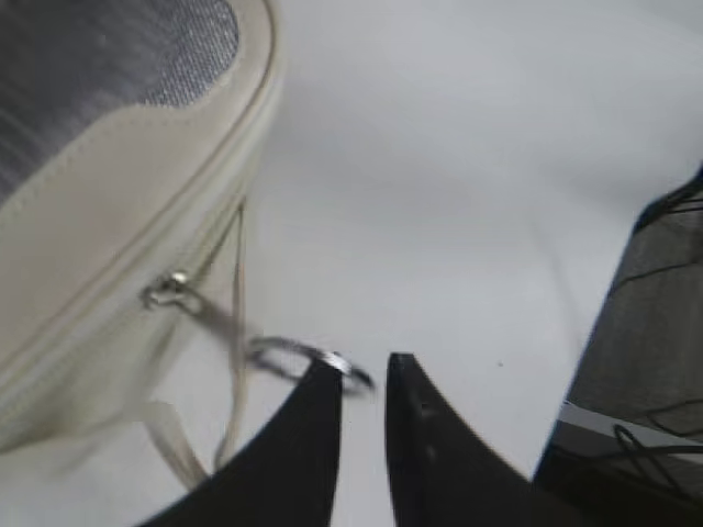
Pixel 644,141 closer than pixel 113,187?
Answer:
no
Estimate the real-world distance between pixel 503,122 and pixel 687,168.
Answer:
Around 120 millimeters, point to point.
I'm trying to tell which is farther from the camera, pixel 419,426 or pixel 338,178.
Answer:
The farther one is pixel 338,178.
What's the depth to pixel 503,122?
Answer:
Looks like 324 millimeters.
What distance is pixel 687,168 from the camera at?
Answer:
Maybe 336 millimeters.
